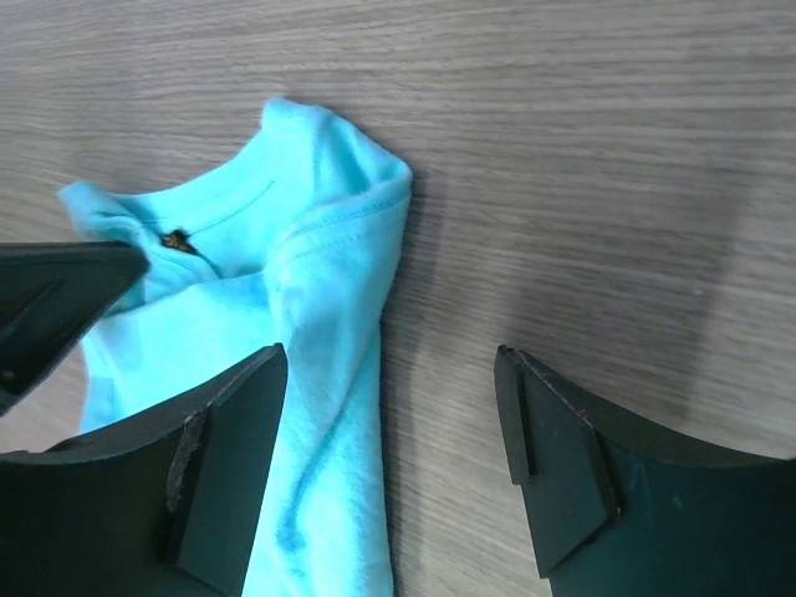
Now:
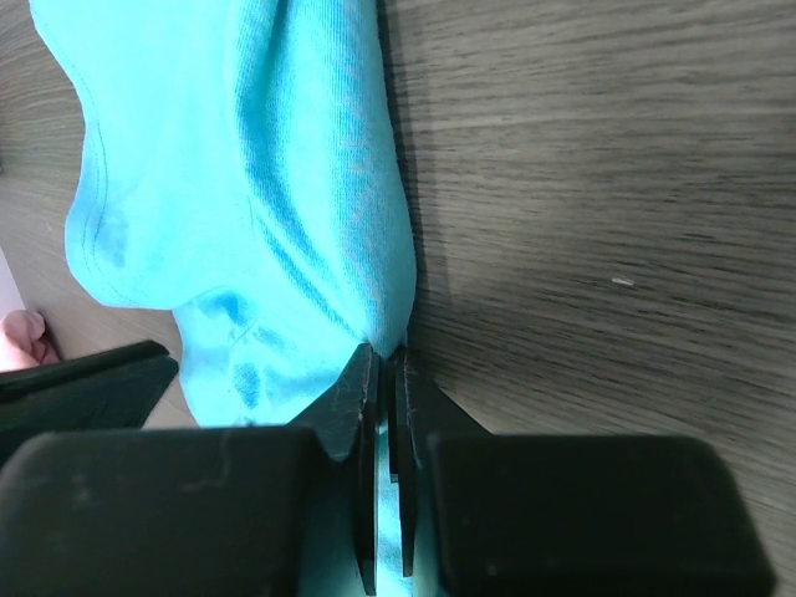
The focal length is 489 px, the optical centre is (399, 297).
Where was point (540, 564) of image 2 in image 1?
on the gripper
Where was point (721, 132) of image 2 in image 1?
out of view
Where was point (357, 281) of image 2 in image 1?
out of view
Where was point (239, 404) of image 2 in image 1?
out of view
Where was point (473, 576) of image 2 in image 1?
on the gripper
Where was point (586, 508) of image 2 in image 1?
on the gripper
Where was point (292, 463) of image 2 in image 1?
on the gripper
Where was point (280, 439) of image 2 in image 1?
on the gripper
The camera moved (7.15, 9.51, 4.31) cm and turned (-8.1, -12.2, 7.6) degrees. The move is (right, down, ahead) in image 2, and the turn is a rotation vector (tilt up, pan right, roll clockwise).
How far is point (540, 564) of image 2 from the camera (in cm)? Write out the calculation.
Match in image 1: it moves with the camera, so can't triangulate
Depth by eye ≈ 2.9 cm
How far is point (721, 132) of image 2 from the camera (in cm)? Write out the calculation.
Match in image 1: out of view, so can't triangulate
Depth by eye ≈ 8.1 cm
